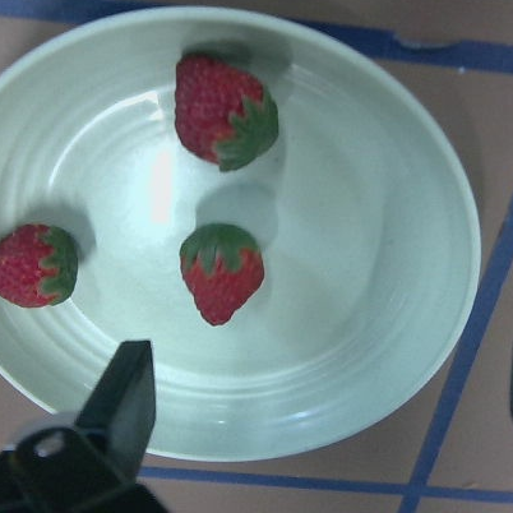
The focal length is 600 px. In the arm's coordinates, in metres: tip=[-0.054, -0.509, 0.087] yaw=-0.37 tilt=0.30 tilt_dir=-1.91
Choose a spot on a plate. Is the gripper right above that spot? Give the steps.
Plate: at (359, 209)
Going straight down, the gripper lands at: (320, 211)
Error right in the picture ≈ 0.014 m
Error up in the picture ≈ 0.001 m
Picture right, in the arm's axes = (cos(yaw), sin(yaw)) = (cos(-0.37), sin(-0.37)) = (0.932, -0.362)
Picture up, in the arm's axes = (-sin(yaw), cos(yaw)) = (0.362, 0.932)
Move = error right × picture right + error up × picture up = 0.014 × (0.932, -0.362) + 0.001 × (0.362, 0.932) = (0.013, -0.004) m
Target = tip + move = (-0.054, -0.509) + (0.013, -0.004) = (-0.041, -0.513) m
Distance to move = √(0.013² + (-0.004)²) = 0.014 m
Lined up (within 0.02 m)? 0.014 < 0.02, so yes
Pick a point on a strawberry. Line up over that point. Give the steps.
Strawberry: at (29, 267)
Going straight down, the gripper lands at: (320, 211)
Error right in the picture ≈ -0.104 m
Error up in the picture ≈ -0.008 m
Picture right, in the arm's axes = (cos(yaw), sin(yaw)) = (cos(-0.37), sin(-0.37)) = (0.932, -0.362)
Picture up, in the arm's axes = (-sin(yaw), cos(yaw)) = (0.362, 0.932)
Move = error right × picture right + error up × picture up = -0.104 × (0.932, -0.362) + (-0.008) × (0.362, 0.932) = (-0.100, 0.030) m
Target = tip + move = (-0.054, -0.509) + (-0.100, 0.030) = (-0.154, -0.479) m
Distance to move = √((-0.100)² + 0.030²) = 0.104 m
Lined up already (within 0.02 m)? 0.104 ≥ 0.02, so no
